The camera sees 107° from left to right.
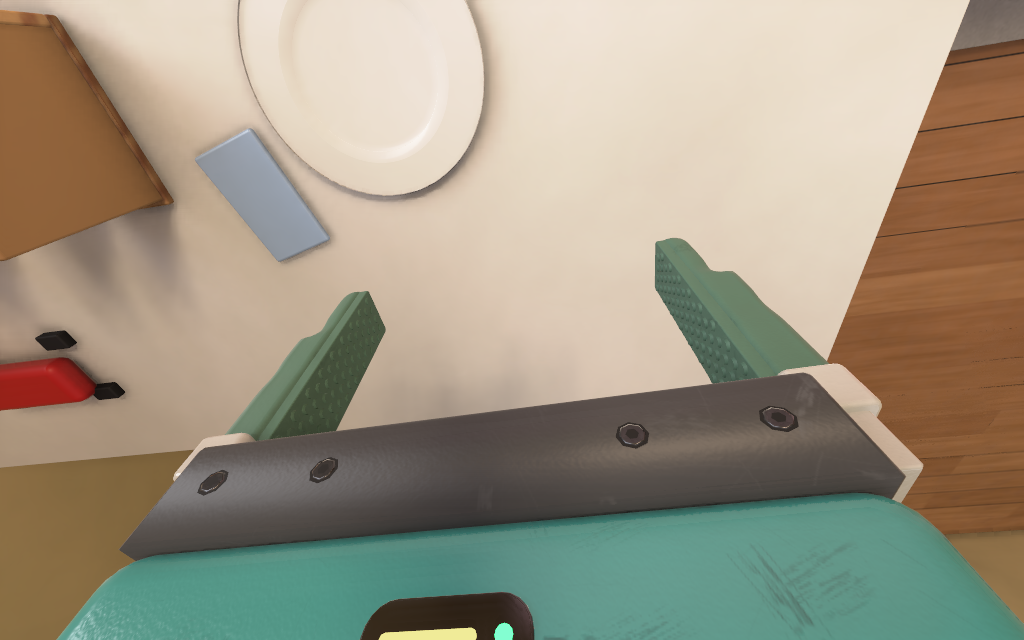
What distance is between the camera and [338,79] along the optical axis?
0.28 meters

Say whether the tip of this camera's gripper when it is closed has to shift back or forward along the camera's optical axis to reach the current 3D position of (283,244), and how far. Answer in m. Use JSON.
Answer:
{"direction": "forward", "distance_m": 0.198}

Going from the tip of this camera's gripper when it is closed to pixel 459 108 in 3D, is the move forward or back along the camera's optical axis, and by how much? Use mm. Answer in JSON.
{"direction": "forward", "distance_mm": 133}

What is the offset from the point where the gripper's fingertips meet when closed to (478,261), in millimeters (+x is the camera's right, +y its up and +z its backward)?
(-31, 43, -211)

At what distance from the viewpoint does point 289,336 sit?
0.42 meters

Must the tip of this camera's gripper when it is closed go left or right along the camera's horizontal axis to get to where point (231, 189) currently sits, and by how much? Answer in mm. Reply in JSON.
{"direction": "left", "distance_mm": 235}

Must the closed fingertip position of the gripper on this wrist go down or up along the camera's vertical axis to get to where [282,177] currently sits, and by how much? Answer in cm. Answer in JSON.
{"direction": "up", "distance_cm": 10.5}

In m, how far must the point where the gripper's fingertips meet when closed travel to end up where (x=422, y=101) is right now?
0.21

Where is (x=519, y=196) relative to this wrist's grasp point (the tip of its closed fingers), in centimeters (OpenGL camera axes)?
(0.7, 9.3, -17.7)

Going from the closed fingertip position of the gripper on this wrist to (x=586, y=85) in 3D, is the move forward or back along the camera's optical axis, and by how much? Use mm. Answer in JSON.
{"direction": "forward", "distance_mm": 131}

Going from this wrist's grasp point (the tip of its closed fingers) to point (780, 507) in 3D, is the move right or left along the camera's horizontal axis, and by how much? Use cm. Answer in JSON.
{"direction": "right", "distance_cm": 3.3}

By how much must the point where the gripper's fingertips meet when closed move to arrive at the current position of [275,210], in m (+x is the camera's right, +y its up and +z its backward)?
(-0.204, 0.082, -0.180)

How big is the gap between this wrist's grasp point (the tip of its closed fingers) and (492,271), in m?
0.22

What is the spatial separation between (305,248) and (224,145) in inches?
3.74

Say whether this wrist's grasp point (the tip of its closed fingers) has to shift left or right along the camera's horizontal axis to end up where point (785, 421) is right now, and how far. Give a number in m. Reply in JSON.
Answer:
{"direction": "right", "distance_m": 0.040}

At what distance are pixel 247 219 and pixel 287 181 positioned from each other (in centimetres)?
5.6

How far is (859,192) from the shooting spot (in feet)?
1.06

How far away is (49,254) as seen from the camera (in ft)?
1.20

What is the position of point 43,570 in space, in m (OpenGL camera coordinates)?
(-1.011, -0.540, -0.830)

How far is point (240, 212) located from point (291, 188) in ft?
0.18
